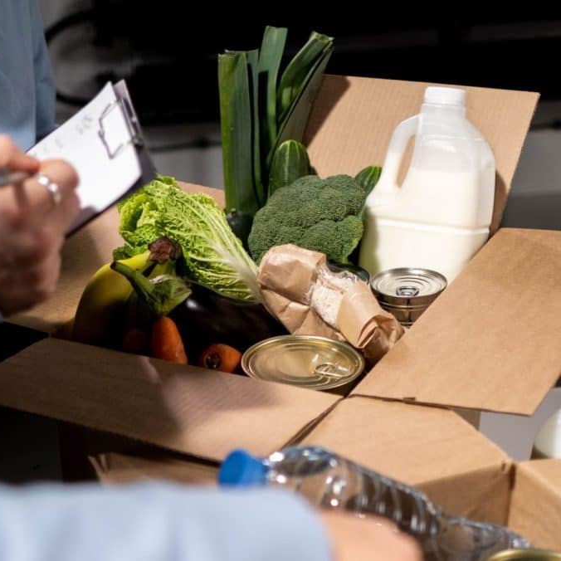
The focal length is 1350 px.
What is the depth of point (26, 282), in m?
0.926
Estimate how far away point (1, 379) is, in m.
1.184
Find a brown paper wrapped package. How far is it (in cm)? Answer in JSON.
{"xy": [304, 315], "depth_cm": 128.2}
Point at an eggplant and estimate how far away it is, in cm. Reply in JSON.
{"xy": [221, 321], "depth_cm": 129.3}
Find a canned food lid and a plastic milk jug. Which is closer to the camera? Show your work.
Canned food lid: pixel (304, 361), depth ≈ 122.8 cm
Plastic milk jug: pixel (431, 191), depth ≈ 135.1 cm
Compare the depths: 122.8 < 135.1
Answer: canned food lid
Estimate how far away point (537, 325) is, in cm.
121.7
